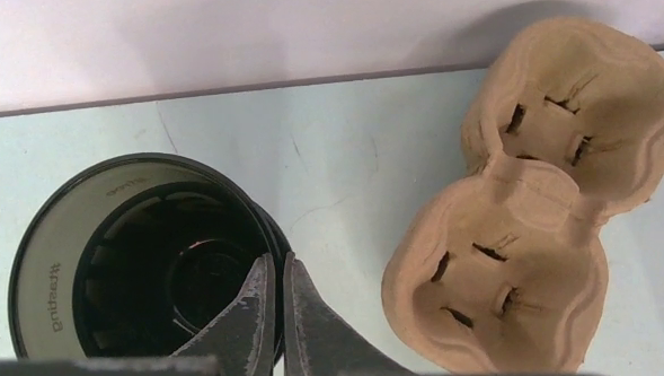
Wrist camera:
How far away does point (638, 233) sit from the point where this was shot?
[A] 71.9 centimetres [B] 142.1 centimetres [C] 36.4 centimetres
C
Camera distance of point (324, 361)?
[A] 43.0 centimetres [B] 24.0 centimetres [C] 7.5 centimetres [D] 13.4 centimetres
C
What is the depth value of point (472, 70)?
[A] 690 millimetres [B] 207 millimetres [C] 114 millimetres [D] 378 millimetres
D
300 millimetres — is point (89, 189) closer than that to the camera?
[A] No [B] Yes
B
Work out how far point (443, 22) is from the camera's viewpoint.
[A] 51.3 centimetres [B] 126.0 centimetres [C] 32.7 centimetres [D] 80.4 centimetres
C
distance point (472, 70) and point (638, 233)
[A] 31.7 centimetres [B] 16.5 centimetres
B
